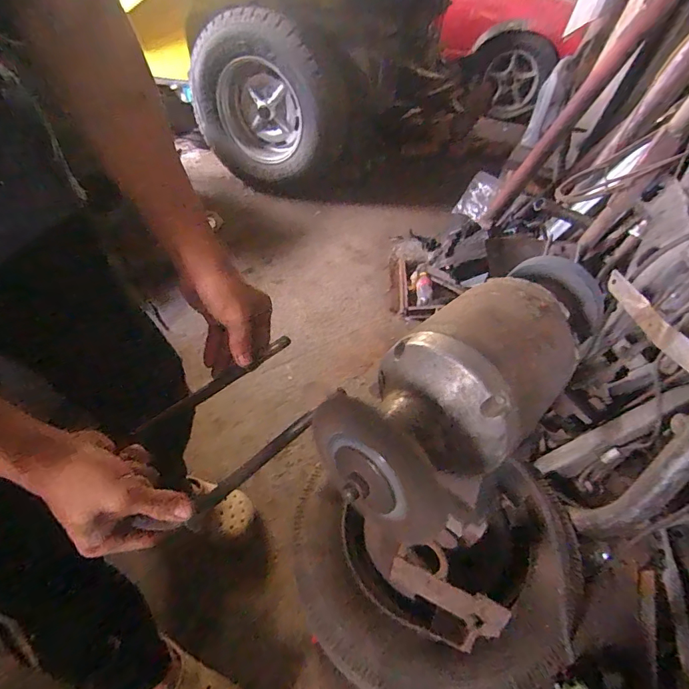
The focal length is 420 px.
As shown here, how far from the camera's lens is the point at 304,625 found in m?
0.768

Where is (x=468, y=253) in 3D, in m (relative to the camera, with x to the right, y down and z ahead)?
(0.481, -0.352, 1.609)

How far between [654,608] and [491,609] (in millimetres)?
497

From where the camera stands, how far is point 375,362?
1.296 m

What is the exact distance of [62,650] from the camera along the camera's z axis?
634mm

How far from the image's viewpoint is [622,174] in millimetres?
1151

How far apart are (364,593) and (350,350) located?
76.9cm

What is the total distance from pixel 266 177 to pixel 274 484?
70.80 inches

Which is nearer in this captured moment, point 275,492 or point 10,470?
point 10,470

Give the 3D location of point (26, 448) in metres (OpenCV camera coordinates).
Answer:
(-0.212, 0.069, 0.291)

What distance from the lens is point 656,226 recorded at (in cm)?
92.5

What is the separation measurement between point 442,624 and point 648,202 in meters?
1.058

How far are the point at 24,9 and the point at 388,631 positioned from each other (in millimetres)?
811

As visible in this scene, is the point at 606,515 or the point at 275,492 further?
the point at 275,492

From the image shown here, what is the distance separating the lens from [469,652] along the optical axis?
61.8cm

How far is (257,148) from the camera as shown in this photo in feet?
7.288

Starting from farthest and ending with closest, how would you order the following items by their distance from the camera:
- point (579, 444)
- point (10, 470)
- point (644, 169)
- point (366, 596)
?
point (644, 169) > point (579, 444) > point (366, 596) > point (10, 470)

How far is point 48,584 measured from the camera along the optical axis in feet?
2.197

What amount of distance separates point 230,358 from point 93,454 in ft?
0.488

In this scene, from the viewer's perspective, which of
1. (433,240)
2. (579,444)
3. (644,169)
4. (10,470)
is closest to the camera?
(10,470)

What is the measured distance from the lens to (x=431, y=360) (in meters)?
0.381

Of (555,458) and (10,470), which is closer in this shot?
(10,470)

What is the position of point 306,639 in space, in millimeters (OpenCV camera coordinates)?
(-66, 527, 753)
